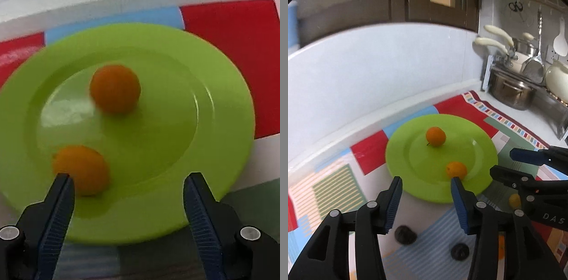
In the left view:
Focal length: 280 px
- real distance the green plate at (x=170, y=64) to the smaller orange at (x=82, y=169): 13.3 cm
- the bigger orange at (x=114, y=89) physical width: 4.1 cm
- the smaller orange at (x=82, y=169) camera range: 17.0 cm
